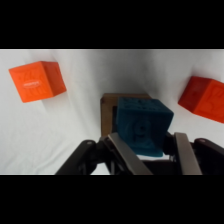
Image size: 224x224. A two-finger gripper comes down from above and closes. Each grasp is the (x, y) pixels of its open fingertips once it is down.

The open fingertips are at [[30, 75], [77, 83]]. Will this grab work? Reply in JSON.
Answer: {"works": false, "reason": "finger_hits_object"}

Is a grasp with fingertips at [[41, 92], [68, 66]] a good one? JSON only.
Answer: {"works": false, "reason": "finger_hits_object"}

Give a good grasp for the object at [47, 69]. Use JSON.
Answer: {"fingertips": [[25, 58], [58, 102]]}

